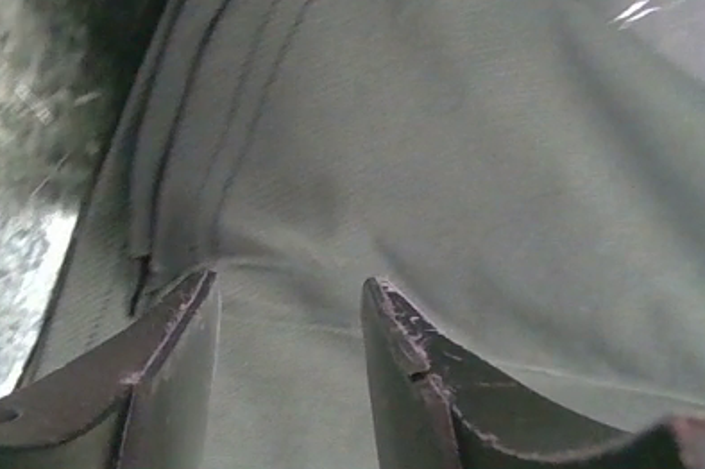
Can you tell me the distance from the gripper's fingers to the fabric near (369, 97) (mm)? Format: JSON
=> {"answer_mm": 47}
